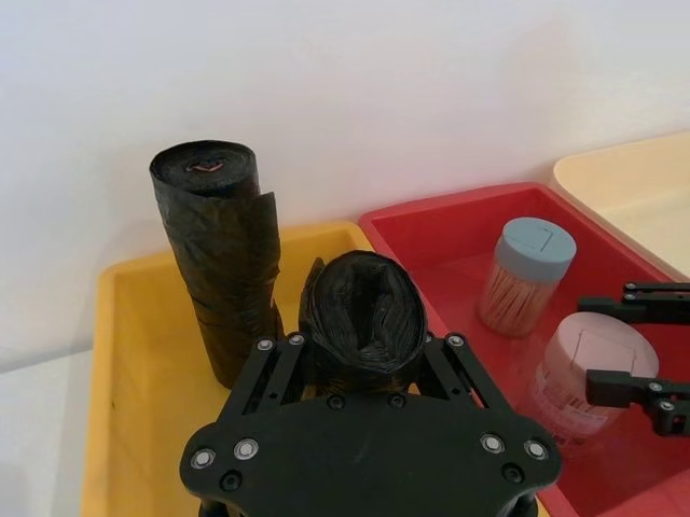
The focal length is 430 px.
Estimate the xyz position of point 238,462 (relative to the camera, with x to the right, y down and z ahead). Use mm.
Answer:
(-26, 50, 105)

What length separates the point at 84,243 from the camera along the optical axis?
252mm

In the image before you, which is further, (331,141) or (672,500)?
(331,141)

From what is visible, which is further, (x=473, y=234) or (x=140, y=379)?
(x=473, y=234)

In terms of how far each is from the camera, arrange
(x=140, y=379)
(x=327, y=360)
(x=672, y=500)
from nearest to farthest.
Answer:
(x=327, y=360)
(x=672, y=500)
(x=140, y=379)

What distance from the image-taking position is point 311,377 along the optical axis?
0.489 feet

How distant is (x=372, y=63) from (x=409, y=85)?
3.5cm

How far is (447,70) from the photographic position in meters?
0.299

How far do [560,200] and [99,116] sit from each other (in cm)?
35.0

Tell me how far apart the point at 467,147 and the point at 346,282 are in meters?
0.244

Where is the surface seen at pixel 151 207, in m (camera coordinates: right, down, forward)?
(-0.116, -0.032, 0.255)

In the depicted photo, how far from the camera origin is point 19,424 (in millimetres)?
248

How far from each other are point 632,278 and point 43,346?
419mm

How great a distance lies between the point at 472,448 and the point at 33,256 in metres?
0.259

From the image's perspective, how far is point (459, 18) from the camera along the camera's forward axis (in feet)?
0.916

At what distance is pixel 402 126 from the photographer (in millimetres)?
310

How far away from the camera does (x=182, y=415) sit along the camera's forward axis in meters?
0.263

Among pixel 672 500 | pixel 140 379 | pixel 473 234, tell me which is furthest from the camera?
pixel 473 234

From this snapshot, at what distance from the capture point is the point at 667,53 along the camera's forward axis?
39.0 centimetres

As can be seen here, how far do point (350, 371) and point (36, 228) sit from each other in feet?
0.681

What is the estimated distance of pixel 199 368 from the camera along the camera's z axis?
0.288 meters

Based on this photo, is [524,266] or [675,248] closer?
[524,266]

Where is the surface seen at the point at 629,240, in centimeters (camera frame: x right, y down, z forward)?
(21.9, -1.5, 32.3)
